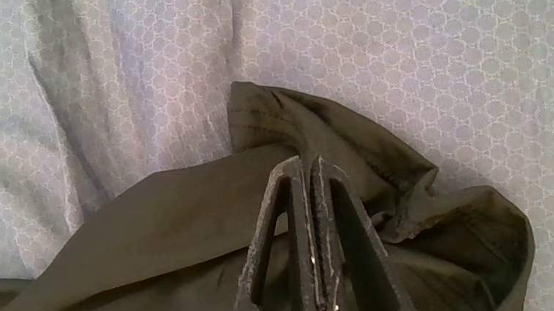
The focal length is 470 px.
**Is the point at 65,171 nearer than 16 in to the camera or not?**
Yes

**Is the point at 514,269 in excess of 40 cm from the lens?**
No

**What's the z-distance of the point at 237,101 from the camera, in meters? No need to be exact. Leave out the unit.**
0.23

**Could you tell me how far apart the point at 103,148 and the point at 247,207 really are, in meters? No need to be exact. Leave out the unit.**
0.10

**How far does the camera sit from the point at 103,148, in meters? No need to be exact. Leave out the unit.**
0.25

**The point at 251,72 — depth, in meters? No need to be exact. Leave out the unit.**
0.24

